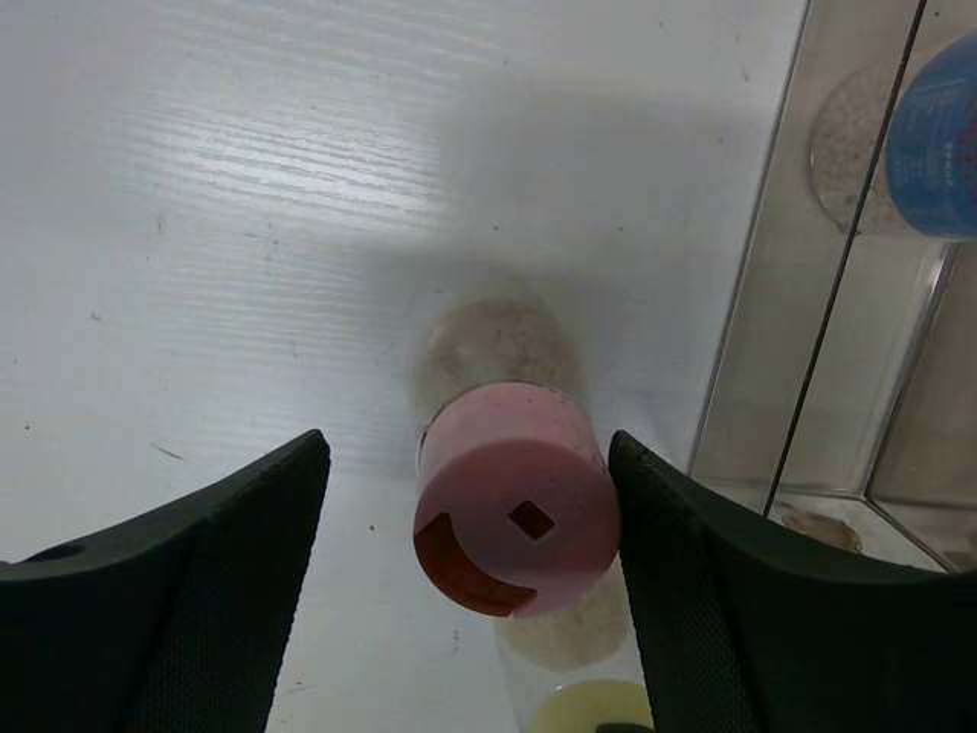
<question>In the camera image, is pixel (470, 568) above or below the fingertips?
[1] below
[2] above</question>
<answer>1</answer>
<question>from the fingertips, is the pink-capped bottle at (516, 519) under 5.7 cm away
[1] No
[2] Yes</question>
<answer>2</answer>
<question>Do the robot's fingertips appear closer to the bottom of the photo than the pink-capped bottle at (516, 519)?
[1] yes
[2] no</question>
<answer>2</answer>
